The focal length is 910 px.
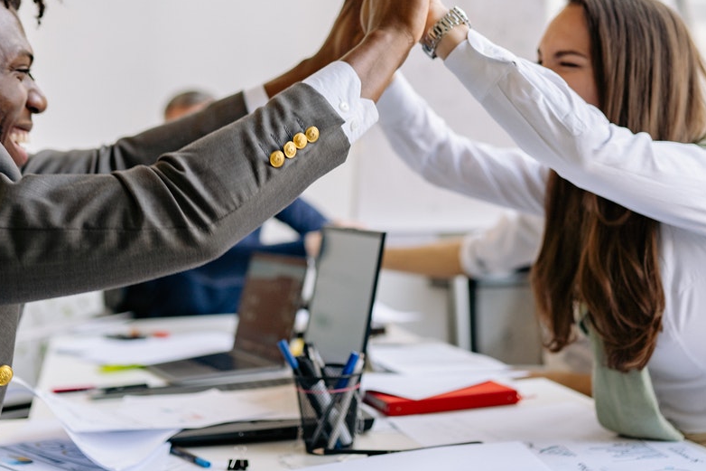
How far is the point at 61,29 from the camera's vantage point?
161 inches

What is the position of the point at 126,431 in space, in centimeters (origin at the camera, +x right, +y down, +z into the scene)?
(-33, 29, 135)

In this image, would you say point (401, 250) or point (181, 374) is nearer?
point (181, 374)

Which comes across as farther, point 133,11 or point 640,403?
point 133,11

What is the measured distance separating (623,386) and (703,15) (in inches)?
85.6

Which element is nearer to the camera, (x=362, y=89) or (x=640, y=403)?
(x=362, y=89)

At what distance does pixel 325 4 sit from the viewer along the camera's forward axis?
439 cm

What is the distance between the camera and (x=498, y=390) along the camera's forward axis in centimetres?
154

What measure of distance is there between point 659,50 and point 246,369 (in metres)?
1.03

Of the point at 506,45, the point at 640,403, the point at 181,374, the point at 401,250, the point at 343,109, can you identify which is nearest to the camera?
the point at 343,109

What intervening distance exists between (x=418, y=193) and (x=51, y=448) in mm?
2637

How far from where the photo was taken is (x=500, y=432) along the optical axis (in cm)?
136

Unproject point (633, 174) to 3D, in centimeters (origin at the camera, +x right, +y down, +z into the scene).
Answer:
(39, -8, 125)

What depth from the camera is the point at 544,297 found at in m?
1.58

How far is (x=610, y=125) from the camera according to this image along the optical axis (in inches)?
50.2

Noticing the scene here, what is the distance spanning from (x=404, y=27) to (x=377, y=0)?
0.10 meters

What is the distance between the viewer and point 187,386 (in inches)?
69.5

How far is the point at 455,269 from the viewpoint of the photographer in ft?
8.09

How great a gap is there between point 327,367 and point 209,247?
487 mm

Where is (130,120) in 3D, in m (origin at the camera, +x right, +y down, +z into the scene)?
(-1.02, -0.53, 4.22)

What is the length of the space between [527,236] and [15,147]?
132 centimetres

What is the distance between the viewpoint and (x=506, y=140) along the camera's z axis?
367cm

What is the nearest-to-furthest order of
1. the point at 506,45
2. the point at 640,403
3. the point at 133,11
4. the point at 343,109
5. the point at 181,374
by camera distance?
the point at 343,109 < the point at 640,403 < the point at 181,374 < the point at 506,45 < the point at 133,11
